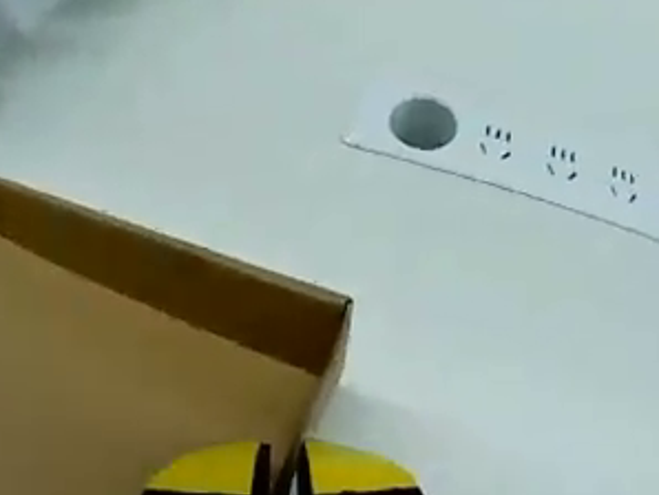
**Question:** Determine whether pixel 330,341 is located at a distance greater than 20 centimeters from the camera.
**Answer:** nope

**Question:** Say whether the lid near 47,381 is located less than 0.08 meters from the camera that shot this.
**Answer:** nope

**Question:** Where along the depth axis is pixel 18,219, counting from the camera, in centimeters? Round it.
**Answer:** About 19 centimeters from the camera.

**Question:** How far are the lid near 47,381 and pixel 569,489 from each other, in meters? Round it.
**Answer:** Best guess: 0.23 meters.

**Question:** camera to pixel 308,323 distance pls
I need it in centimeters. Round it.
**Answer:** I'd estimate 16 centimeters.

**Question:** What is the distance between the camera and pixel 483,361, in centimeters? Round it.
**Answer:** That's 20 centimeters.

